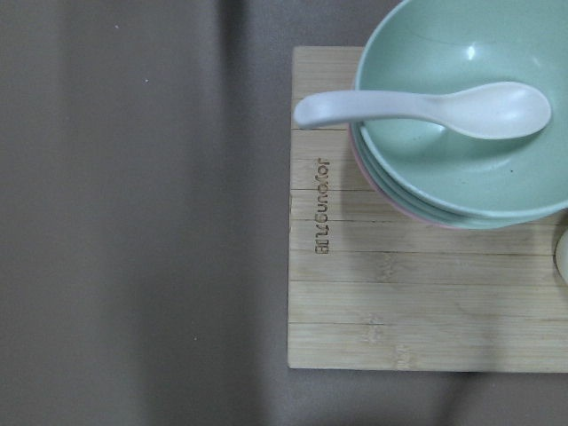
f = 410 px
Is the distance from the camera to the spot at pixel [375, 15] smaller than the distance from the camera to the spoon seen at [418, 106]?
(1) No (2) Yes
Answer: 1
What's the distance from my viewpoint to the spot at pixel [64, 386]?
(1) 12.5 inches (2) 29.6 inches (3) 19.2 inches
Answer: 1
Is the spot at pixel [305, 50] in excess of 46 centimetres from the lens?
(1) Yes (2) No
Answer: 2
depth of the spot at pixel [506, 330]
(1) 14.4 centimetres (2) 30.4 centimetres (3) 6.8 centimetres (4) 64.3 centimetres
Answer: 2
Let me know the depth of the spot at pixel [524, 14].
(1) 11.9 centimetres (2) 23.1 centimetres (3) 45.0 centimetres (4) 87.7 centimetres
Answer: 2
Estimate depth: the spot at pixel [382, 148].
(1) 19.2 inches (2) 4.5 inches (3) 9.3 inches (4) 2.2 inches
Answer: 3
